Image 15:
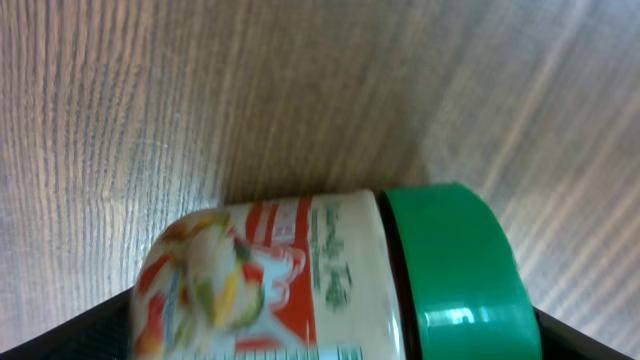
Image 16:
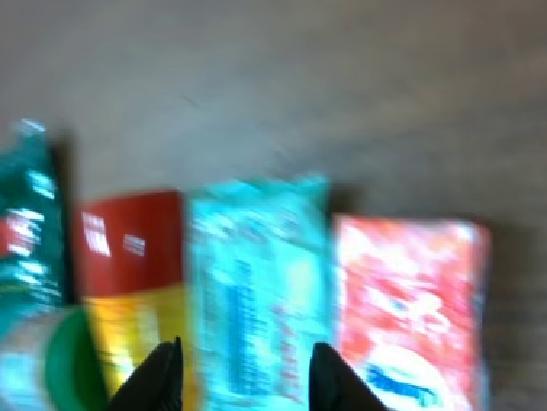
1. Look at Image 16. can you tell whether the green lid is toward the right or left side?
left
